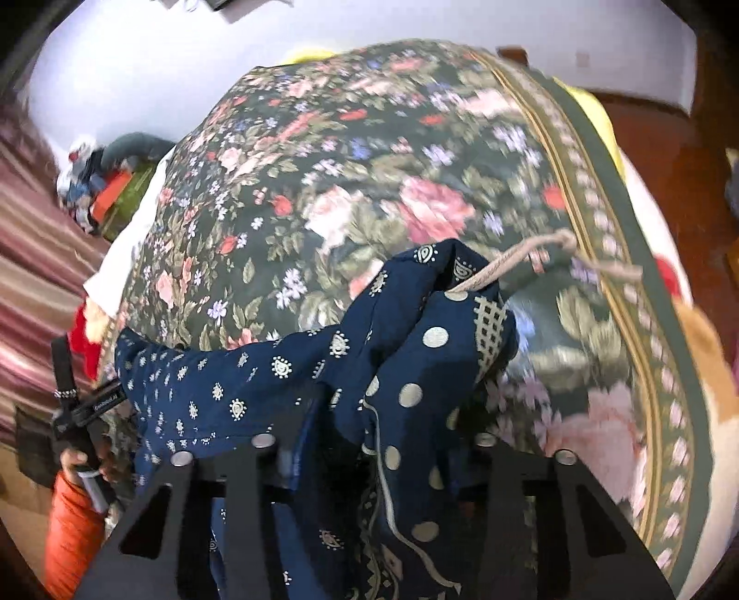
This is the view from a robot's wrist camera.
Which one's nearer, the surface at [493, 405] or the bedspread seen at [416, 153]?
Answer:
The surface at [493, 405]
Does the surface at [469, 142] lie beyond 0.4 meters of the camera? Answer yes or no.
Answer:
No
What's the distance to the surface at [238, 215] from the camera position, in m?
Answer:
0.22 meters
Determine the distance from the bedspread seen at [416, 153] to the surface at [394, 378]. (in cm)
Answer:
18 centimeters
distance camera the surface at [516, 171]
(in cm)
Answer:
16 centimeters
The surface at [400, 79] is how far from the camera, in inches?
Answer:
10 inches
